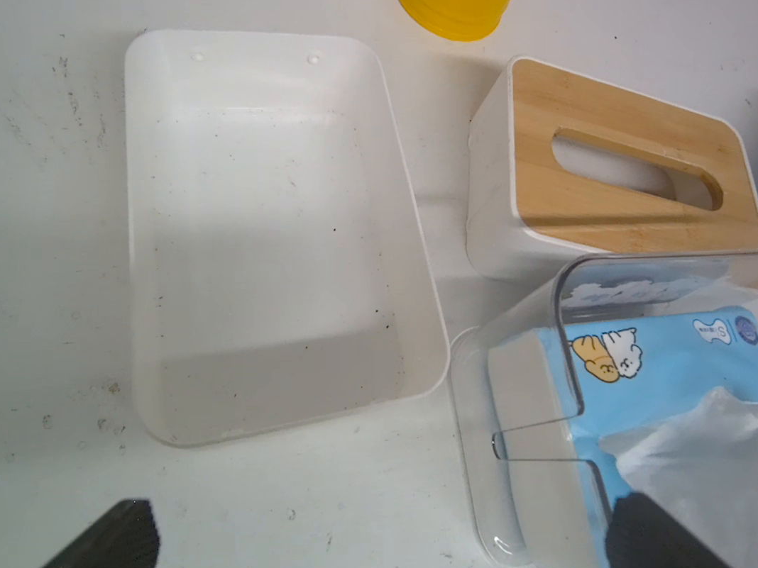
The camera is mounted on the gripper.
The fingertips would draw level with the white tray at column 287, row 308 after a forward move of 15.0 cm.
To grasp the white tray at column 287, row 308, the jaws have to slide left.
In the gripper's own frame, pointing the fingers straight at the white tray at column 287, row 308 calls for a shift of 5.2 cm to the left and 5.3 cm down.
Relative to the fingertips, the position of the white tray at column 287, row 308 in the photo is higher.
